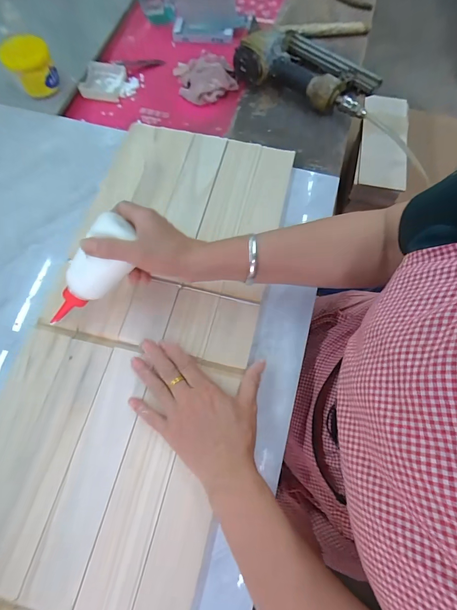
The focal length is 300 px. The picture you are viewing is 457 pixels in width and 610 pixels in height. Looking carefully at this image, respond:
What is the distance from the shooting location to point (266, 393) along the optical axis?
1.225ft

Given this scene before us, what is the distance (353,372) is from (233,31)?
73.9 centimetres

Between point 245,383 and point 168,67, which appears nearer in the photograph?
point 245,383

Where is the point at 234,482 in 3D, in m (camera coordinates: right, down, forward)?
(0.006, 0.169, 0.289)

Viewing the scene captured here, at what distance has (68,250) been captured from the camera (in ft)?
1.466

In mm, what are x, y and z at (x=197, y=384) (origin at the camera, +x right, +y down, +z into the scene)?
(-35, 89, 337)

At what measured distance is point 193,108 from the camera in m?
0.566

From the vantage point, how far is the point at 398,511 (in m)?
0.168

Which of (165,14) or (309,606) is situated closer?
(309,606)

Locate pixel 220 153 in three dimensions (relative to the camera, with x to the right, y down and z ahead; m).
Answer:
(-0.013, -0.247, 0.494)

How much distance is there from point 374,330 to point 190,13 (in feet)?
2.699

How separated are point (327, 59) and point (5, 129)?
598 millimetres

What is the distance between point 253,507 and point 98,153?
54.0 centimetres

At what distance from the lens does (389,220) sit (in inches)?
11.90

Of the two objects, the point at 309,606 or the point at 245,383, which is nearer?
the point at 309,606

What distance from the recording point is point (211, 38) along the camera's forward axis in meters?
0.623

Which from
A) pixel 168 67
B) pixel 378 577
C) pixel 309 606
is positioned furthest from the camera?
pixel 168 67

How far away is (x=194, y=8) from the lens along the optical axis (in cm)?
65.0

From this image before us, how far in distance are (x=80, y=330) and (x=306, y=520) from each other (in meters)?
0.396

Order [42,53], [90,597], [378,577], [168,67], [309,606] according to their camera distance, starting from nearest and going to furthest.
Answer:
[378,577], [309,606], [90,597], [42,53], [168,67]

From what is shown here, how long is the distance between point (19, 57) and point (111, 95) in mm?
145

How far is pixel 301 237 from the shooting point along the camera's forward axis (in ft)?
1.094

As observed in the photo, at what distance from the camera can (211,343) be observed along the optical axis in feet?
1.302
